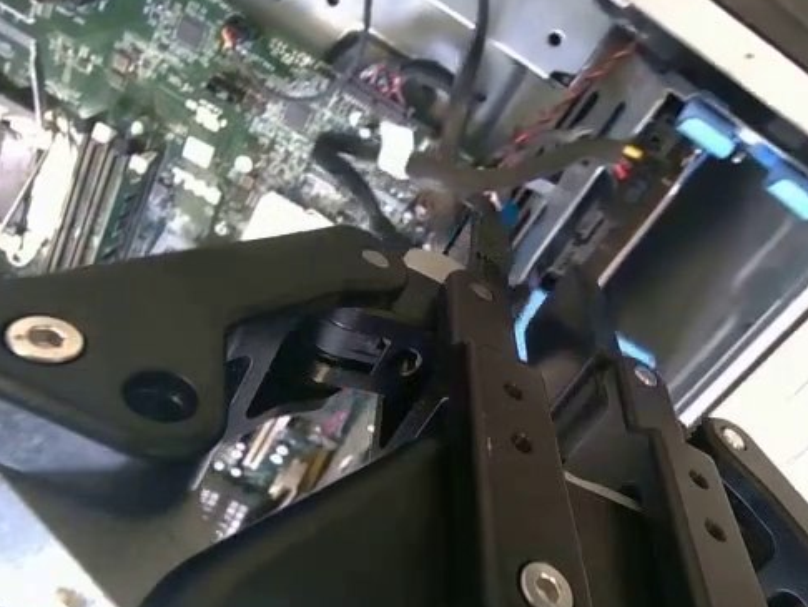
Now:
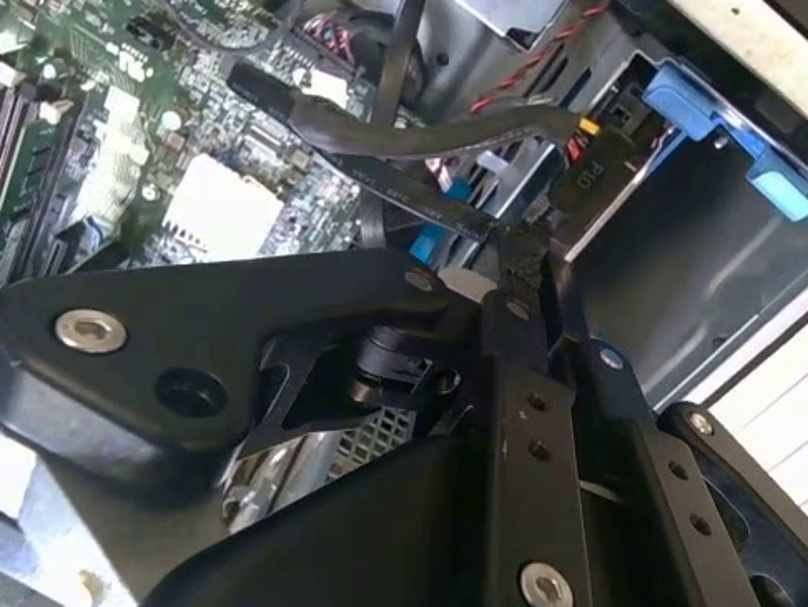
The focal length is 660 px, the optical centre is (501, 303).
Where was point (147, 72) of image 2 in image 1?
[221, 123]
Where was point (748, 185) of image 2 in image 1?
[765, 192]
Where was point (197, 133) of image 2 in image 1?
[264, 174]
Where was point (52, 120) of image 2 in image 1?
[140, 170]
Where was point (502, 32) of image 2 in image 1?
[546, 75]
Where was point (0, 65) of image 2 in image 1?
[98, 125]
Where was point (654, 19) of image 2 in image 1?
[677, 60]
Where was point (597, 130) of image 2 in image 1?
[640, 154]
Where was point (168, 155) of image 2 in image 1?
[239, 195]
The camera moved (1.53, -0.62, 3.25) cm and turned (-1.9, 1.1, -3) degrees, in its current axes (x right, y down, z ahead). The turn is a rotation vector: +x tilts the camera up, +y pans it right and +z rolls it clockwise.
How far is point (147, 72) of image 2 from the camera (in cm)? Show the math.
In image 1: (221, 123)
Lens distortion: small
With the camera's turn undone = (221, 123) rotated by (1.9, -1.1, 3) degrees = (214, 83)
Parallax in x = 214 - 147 = 67 px
Pixels from centre = 214 - 501 = -287 px
Depth = (focal length · move right - pixels from centre · move ahead) / parallax = (660 · 1.53 - (-287) · 3.25) / 67 = (1009.8 - (-932.75)) / 67 = 1942.55 / 67 = 29.0 cm
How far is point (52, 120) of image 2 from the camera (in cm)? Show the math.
In image 1: (140, 170)
Lens distortion: small
With the camera's turn undone = (140, 170) rotated by (1.9, -1.1, 3) degrees = (129, 126)
Parallax in x = 129 - 52 = 77 px
Pixels from centre = 129 - 501 = -372 px
Depth = (focal length · move right - pixels from centre · move ahead) / parallax = (660 · 1.53 - (-372) · 3.25) / 77 = (1009.8 - (-1209)) / 77 = 2218.8 / 77 = 28.8 cm
